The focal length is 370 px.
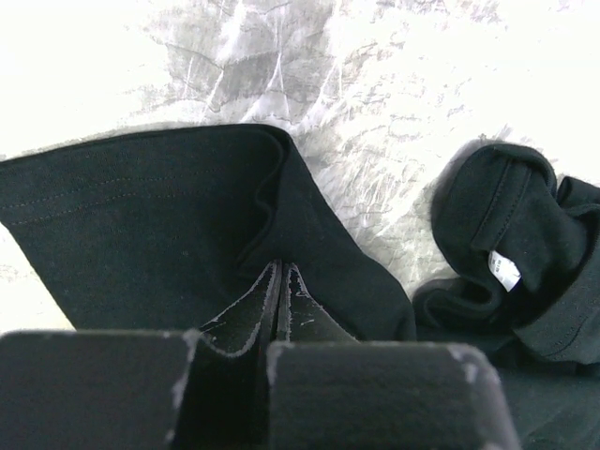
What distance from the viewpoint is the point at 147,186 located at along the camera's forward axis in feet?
0.45

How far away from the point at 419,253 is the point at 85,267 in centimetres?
15.9

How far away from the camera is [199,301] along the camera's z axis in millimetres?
164

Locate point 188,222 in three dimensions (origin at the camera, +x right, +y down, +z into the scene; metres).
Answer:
(-0.045, -0.002, 0.149)

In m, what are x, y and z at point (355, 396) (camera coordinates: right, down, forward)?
(0.005, 0.014, 0.030)

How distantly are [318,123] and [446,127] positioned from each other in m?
0.06

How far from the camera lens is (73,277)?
0.14 meters

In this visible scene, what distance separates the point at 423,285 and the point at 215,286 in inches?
4.66

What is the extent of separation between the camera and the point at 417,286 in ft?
0.69

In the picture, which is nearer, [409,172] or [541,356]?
[409,172]

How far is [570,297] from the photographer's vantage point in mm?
168

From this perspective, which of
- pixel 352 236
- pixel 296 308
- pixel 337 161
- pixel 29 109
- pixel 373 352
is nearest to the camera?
pixel 373 352

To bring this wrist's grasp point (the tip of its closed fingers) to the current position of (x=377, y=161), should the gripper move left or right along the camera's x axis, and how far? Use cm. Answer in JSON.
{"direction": "right", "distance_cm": 4.1}

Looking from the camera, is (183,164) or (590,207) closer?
(183,164)

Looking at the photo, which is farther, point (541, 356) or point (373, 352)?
point (541, 356)

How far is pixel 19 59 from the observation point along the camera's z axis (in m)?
0.11

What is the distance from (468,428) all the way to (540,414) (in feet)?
0.80

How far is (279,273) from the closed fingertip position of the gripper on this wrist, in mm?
20

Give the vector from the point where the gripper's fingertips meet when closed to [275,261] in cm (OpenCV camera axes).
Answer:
(-0.4, -0.3, 0.8)

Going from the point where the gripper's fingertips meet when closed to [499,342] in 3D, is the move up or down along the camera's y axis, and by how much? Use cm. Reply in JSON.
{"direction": "down", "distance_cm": 4.7}

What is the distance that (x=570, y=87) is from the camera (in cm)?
17.8

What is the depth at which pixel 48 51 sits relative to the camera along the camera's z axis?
111 millimetres

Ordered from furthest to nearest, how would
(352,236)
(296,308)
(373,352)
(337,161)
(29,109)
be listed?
(352,236) → (337,161) → (29,109) → (296,308) → (373,352)

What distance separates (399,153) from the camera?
0.17 meters

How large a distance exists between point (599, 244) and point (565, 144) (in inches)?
2.49

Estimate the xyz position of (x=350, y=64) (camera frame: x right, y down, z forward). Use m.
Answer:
(0.020, -0.063, 0.141)

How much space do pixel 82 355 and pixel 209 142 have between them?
0.12 metres
